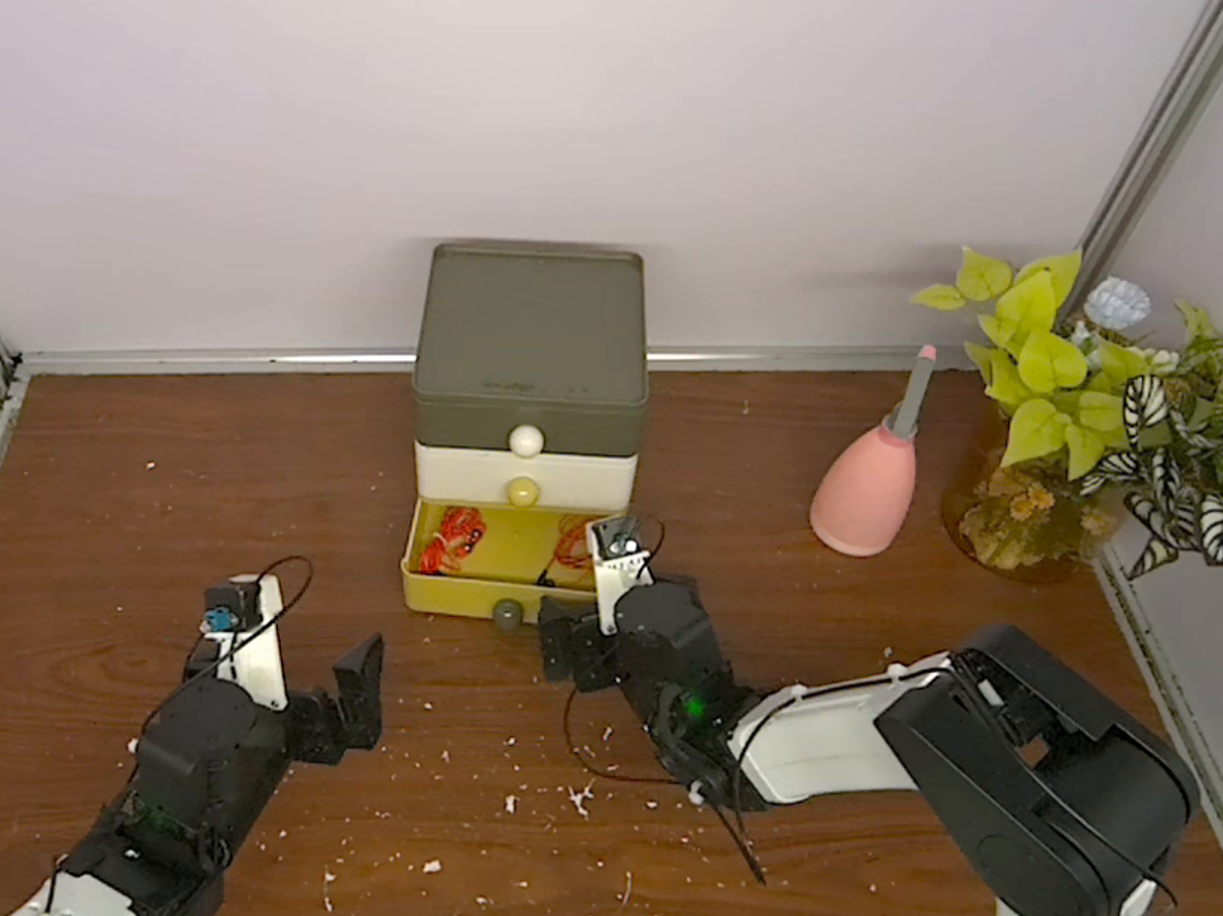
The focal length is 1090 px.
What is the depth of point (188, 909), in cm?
63.8
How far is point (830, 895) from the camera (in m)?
0.861
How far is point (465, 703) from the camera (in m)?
0.971
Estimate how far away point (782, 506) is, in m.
1.105
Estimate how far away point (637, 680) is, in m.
0.785
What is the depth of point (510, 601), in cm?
99.3
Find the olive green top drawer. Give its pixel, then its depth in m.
(571, 403), 0.924 m
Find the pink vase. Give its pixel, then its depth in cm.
(863, 502), 103.1 cm
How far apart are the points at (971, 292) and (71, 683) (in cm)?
88.2
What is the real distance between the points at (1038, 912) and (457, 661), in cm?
55.7
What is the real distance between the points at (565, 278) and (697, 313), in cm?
30.5
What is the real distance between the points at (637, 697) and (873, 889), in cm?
25.7
